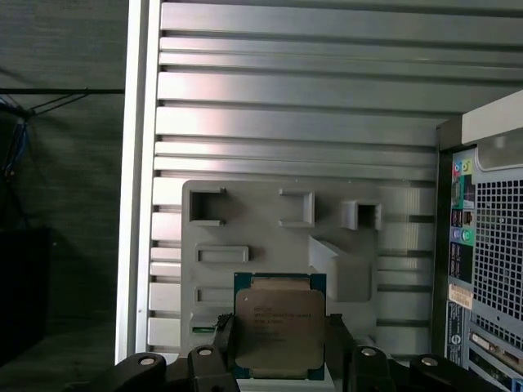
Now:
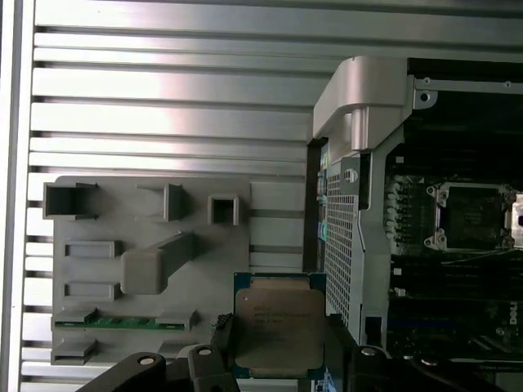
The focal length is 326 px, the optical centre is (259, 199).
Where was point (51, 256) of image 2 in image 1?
[177, 261]
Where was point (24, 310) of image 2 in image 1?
[149, 315]
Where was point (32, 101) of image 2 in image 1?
[157, 105]
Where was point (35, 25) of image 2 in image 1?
[161, 29]
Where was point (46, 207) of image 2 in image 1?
[190, 212]
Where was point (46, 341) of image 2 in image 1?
[173, 347]
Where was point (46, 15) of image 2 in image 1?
[172, 19]
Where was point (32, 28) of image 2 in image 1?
[157, 32]
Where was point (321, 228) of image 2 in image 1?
[459, 232]
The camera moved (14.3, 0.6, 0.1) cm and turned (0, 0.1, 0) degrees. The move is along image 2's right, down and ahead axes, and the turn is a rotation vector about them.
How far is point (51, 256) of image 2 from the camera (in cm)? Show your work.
Same point in image 1: (177, 261)
Lens distortion: small
Corrected for the turn = (177, 261) rotated by (0, -0.1, 0) degrees = (176, 261)
Shift in x = 176 - 51 = 125 px
Pixels from centre = 176 - 259 = -83 px
Depth = (focal length × move right - pixels from centre × move ahead) / shift = (326 × 14.3 - (-83) × 0.1) / 125 = (4661.8 - (-8.3)) / 125 = 4670.1 / 125 = 37.4 cm
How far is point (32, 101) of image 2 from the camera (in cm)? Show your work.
Same point in image 1: (157, 105)
Lens distortion: small
Corrected for the turn = (157, 105) rotated by (0, -0.1, 0) degrees = (156, 105)
Shift in x = 156 - 32 = 124 px
Pixels from centre = 156 - 259 = -103 px
Depth = (focal length × move right - pixels from centre × move ahead) / shift = (326 × 14.3 - (-103) × 0.1) / 124 = (4661.8 - (-10.3)) / 124 = 4672.1 / 124 = 37.7 cm
